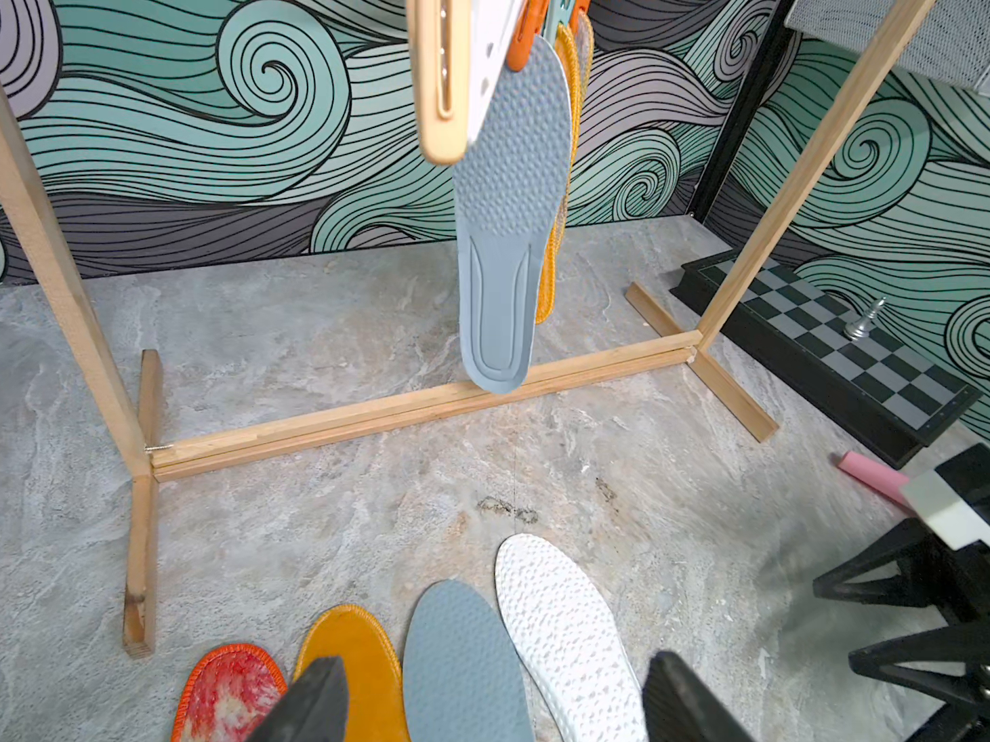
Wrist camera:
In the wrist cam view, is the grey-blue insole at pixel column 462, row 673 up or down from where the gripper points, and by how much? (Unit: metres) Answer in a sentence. Move 0.209 meters down.
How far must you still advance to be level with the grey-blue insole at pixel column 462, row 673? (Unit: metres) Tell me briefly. 0.147 meters.
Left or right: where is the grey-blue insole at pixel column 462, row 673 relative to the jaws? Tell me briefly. From what I can see, left.
